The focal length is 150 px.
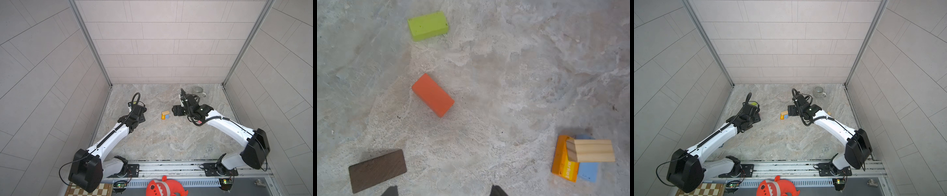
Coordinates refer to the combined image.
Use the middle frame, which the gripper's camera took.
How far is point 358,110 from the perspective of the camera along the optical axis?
185 mm

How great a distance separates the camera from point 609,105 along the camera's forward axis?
0.319 m

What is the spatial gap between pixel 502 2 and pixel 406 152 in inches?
12.01

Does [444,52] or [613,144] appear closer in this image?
[444,52]

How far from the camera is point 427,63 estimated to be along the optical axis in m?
0.235

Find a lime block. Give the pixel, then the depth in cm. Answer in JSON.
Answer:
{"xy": [427, 26], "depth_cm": 23.5}

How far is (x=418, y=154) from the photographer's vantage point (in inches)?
7.73

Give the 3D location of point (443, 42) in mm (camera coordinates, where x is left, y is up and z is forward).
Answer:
(54, 88, 253)

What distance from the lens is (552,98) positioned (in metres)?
0.287

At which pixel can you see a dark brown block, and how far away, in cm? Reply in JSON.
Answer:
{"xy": [377, 171], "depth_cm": 16.3}

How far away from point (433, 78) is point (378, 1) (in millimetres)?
159

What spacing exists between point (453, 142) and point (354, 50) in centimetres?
20.2

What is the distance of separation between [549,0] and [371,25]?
0.342 meters

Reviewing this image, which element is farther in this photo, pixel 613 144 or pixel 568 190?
pixel 613 144

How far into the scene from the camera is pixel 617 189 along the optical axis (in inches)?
10.98

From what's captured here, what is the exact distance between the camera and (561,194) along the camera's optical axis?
247 millimetres

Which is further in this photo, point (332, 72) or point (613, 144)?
point (613, 144)

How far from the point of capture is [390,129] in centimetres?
19.2

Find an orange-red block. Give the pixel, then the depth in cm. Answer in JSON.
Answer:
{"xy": [433, 95], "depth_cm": 20.9}

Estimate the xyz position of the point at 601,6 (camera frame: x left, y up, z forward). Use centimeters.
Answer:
(-25.8, 17.5, 38.3)
